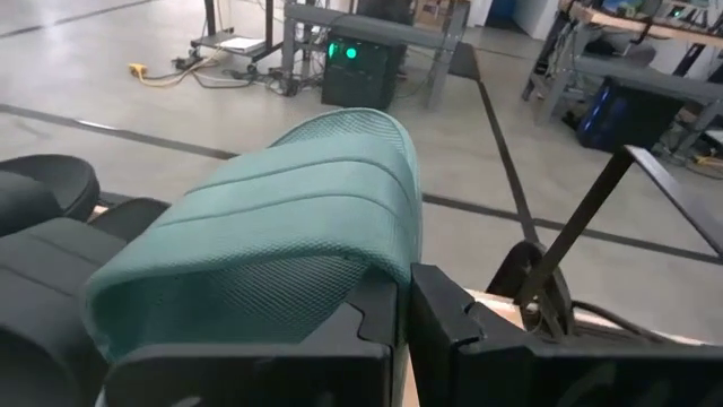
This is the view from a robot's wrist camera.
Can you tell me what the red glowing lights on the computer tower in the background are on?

The glowing lights on that computer tower are green, not red.

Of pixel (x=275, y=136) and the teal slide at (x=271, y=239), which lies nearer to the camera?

the teal slide at (x=271, y=239)

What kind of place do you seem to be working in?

A workshop or lab with computers

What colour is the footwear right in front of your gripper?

Teal

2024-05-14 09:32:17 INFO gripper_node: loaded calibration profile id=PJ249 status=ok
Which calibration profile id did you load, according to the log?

PJ249

